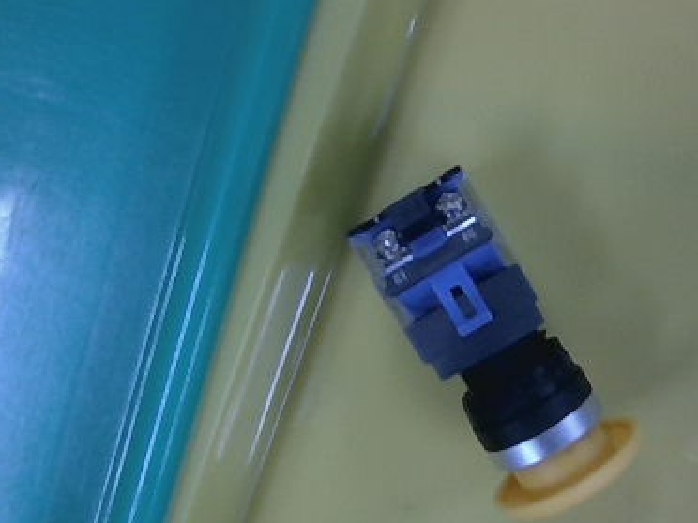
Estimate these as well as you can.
* **nearest pick (the surface at (496, 285), the surface at (595, 351)):** the surface at (496, 285)
* **the surface at (436, 518) range from camera:** 23.0 centimetres
* **the surface at (436, 518) to the surface at (212, 195) straight line:** 10.4 centimetres
* **the surface at (387, 293) z-depth:** 18.7 centimetres
* **the surface at (400, 68) distance from lens:** 21.3 centimetres
* **viewer distance to the surface at (394, 21):** 20.4 centimetres
* **estimated depth of the surface at (212, 195):** 19.9 centimetres
* **distance between the surface at (496, 285) and the surface at (394, 21):** 6.7 centimetres
